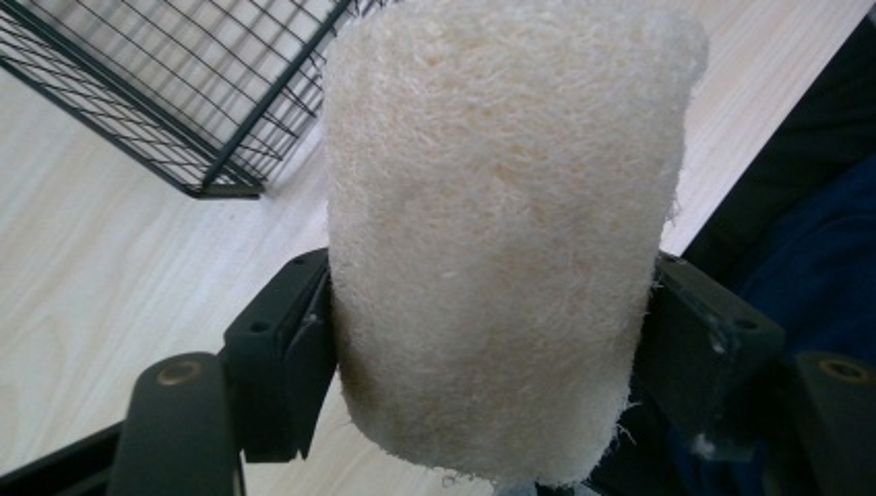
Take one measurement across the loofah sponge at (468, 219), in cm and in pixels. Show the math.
Real size ≈ 5.2 cm
Endpoints: (331, 189), (654, 260)
Apparent size = √((654 − 331)² + (260 − 189)²) = 331 px
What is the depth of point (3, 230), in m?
0.217
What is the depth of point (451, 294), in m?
0.066
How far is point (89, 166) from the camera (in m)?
0.218
